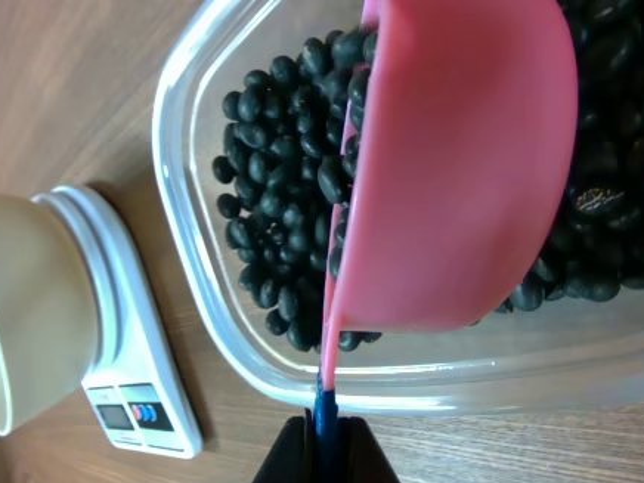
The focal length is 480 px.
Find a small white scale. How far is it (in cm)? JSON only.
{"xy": [132, 384], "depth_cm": 35.5}
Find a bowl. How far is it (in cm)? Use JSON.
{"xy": [604, 371], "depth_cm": 8.5}
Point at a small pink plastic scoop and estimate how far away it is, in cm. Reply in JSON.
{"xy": [470, 123], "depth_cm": 7.7}
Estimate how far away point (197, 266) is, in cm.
16.5
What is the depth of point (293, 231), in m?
0.147
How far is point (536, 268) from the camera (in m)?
0.121
